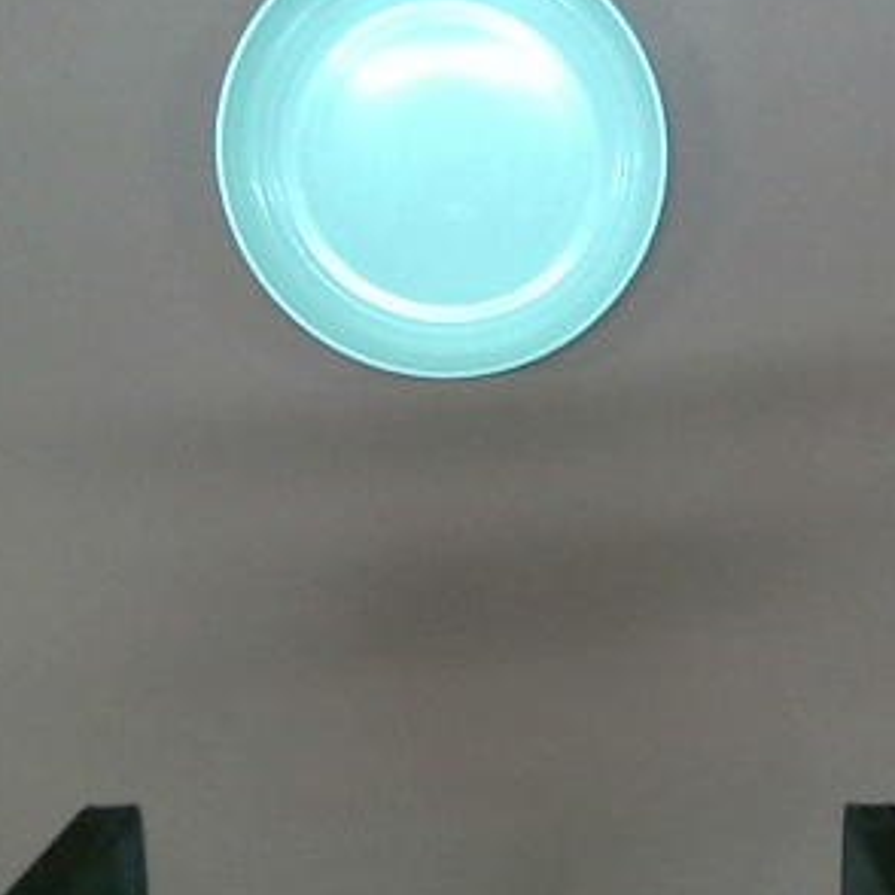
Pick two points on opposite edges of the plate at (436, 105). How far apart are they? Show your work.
Physical span ≈ 19.6 cm
Edge pixels: (217, 149), (665, 149)
Span in pixels = 665 - 217 = 448 px
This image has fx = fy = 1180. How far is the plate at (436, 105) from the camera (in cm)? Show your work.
Distance from the camera = focal length * physical span / span in pixels = 1180 * 19.6 / 448 = 51.6 cm
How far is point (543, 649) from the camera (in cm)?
59.0
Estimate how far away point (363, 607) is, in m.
0.583
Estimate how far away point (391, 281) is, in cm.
54.5
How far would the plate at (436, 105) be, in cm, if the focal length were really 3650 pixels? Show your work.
Distance from the camera = focal length * physical span / span in pixels = 3650 * 19.6 / 448 = 159.7 cm
